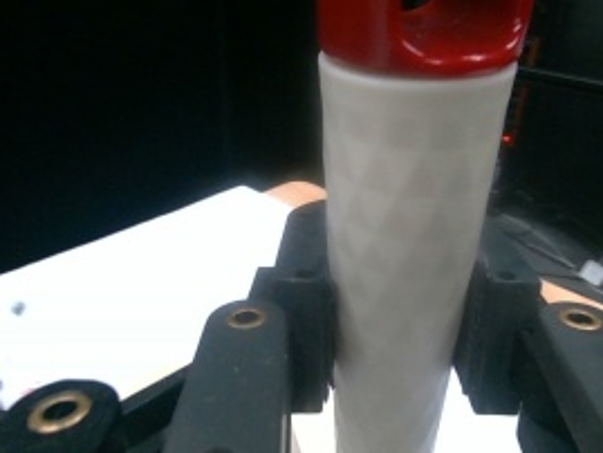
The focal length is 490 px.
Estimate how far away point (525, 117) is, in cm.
183.0
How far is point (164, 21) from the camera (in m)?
1.063
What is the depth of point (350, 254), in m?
0.074
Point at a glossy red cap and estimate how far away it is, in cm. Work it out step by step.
Position in the image: (456, 37)
Edges: (319, 17), (527, 17)
Apparent size = 527 − 319 = 208 px
Actual size ≈ 2.5 cm
Depth = focal length × actual size ÷ apparent size = 490 × 2.5 ÷ 208 = 5.9 cm
